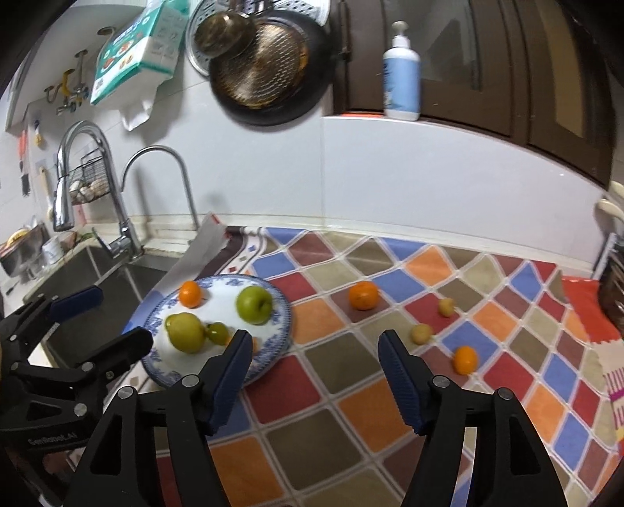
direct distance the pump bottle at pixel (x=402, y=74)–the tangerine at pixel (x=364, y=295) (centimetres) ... 35
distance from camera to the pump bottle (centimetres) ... 27
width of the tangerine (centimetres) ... 4
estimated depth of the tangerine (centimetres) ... 31
